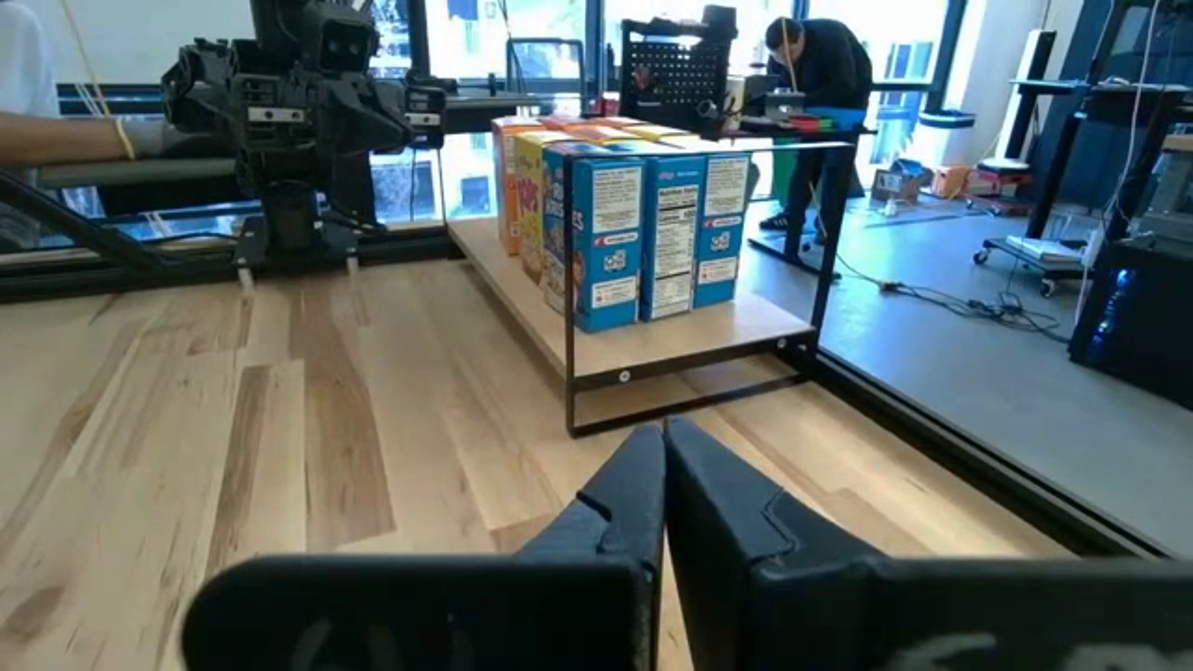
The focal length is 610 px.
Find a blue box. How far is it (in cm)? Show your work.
Location: (722, 213)
Opposite edges: (712, 303), (729, 154)
Span in pixels = √((729 - 712)² + (303 - 154)²) = 150 px
Real span ≈ 11.6 cm
Distance = focal length · real span / span in pixels = 610 · 11.6 / 150 = 47.2 cm
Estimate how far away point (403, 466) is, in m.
0.368
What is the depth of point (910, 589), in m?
0.035
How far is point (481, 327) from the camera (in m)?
0.556
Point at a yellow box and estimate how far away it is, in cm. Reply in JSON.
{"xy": [532, 140], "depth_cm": 47.5}
